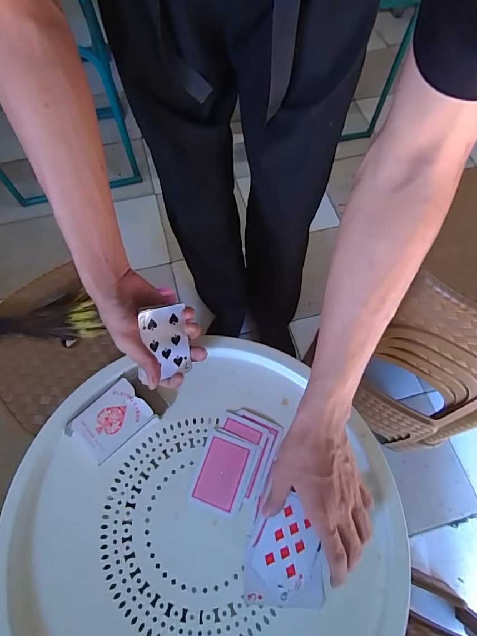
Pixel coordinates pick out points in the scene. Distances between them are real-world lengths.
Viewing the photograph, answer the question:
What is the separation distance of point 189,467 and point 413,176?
390mm

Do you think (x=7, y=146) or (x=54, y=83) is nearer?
(x=54, y=83)

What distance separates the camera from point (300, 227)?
0.577 meters

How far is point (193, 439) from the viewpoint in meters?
0.453

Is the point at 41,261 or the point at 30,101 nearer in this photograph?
the point at 30,101

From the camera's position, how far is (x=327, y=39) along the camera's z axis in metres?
0.387

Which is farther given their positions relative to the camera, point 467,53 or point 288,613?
point 288,613

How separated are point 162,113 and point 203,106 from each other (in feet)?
0.186

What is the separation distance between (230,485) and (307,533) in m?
0.101

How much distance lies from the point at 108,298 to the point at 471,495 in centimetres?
97.7

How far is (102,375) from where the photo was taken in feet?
1.543

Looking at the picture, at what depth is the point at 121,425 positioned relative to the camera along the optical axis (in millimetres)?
437

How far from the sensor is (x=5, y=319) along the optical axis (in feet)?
1.751

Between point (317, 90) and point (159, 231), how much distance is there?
882 millimetres

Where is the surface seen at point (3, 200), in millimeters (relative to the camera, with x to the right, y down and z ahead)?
(-824, -413, 1229)

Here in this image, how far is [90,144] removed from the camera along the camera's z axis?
1.148 feet

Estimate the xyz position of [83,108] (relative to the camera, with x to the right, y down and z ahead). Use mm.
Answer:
(-150, -203, 339)

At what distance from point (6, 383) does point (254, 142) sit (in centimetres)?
49.9

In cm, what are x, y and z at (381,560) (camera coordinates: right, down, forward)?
(15.8, 27.0, 39.7)

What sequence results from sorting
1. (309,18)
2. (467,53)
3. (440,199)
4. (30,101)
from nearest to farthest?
(467,53), (440,199), (30,101), (309,18)

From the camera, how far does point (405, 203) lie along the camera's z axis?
27.0 centimetres

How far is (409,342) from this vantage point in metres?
0.569

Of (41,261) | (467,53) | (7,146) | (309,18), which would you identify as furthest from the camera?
(7,146)
